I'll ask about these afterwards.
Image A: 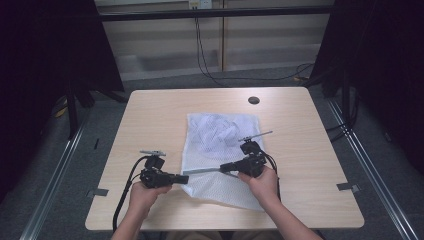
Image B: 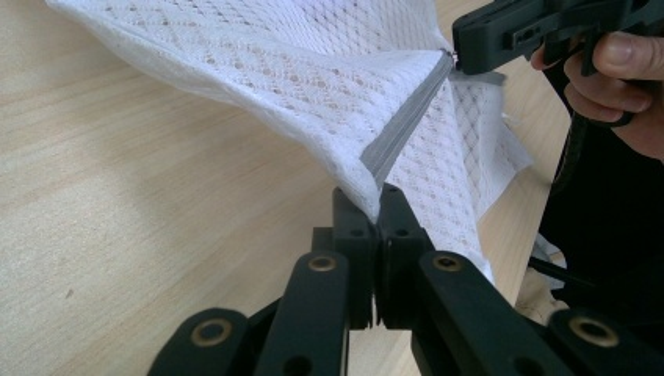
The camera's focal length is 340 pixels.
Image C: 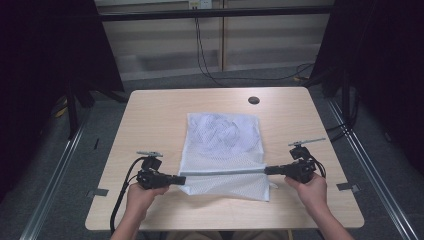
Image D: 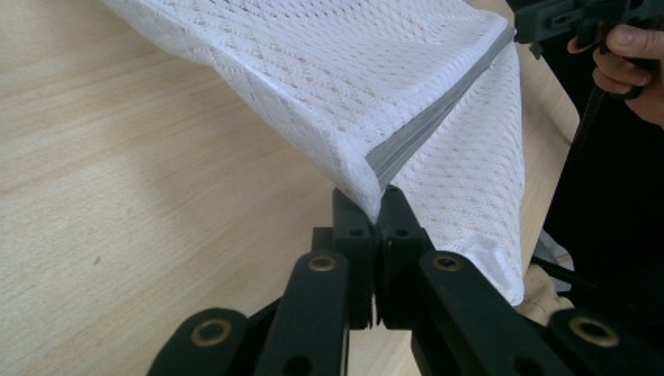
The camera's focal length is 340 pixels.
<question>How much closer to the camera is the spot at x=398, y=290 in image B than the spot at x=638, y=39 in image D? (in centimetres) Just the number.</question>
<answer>17.9</answer>
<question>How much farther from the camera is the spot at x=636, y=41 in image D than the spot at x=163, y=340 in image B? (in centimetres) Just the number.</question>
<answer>14.9</answer>
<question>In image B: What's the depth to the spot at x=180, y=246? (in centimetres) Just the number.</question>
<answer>12.1</answer>
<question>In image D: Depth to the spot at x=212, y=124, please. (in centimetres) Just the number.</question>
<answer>14.5</answer>
